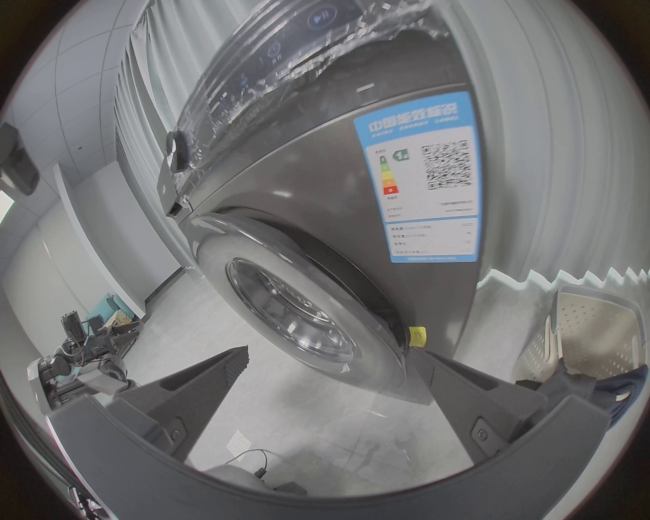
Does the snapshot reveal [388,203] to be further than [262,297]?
No

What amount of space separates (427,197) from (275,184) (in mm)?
123

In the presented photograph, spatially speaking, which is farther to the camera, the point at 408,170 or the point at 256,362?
the point at 256,362

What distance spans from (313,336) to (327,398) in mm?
347

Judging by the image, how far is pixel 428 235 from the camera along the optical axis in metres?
0.114

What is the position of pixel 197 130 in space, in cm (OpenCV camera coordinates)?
(-14.1, -14.2, 13.9)

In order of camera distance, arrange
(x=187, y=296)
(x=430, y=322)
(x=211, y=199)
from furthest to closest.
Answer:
(x=187, y=296), (x=211, y=199), (x=430, y=322)

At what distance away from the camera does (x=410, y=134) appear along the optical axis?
3.16 inches

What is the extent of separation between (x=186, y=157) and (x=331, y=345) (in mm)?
453

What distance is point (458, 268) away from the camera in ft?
0.383

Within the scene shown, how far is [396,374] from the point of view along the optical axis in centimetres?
19.2

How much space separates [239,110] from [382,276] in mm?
187

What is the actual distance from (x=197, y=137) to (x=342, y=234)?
193 mm

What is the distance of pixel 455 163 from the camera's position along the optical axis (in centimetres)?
7.8

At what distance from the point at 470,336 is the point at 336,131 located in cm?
80.0

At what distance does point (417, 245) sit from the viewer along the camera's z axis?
123 millimetres

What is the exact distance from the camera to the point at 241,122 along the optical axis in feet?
0.369

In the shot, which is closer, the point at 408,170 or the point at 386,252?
the point at 408,170

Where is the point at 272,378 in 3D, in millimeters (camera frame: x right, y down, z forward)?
(-250, 556, 708)

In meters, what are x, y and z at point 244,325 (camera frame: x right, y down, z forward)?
(-0.543, 0.445, 1.078)

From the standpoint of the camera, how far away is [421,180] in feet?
0.307

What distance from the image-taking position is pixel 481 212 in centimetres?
8.6

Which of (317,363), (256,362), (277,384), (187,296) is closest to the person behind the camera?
(317,363)
